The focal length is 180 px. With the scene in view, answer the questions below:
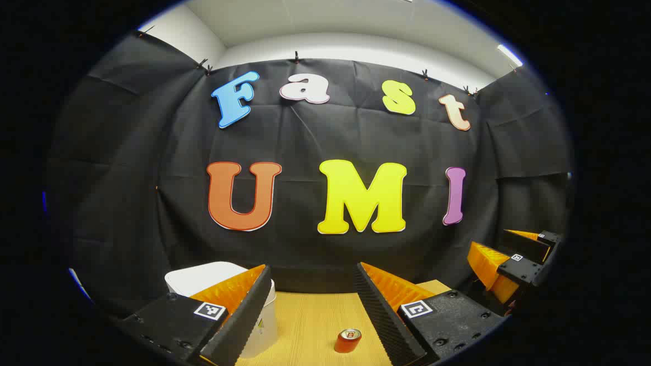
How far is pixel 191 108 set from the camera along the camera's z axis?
661 millimetres

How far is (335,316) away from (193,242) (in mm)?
681

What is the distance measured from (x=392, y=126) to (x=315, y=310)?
36.82 inches

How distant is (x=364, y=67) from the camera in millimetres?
807

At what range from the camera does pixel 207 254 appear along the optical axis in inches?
22.74

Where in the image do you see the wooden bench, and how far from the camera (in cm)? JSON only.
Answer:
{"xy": [317, 322], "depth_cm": 43.6}

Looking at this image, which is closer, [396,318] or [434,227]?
[396,318]

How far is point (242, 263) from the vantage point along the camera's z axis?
23.33 inches

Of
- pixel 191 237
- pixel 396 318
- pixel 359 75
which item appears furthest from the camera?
pixel 359 75

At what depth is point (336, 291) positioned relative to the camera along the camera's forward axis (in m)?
0.62

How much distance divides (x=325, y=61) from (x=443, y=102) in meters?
0.74

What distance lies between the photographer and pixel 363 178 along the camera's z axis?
684 mm

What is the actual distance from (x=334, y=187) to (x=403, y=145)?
0.38 meters

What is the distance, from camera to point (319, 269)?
62.1 cm

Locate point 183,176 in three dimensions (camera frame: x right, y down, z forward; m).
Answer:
(-0.624, -0.048, 0.600)

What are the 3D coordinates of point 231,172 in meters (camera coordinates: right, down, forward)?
(-0.381, -0.053, 0.650)

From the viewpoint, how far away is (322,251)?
630mm

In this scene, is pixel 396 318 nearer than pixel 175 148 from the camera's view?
Yes
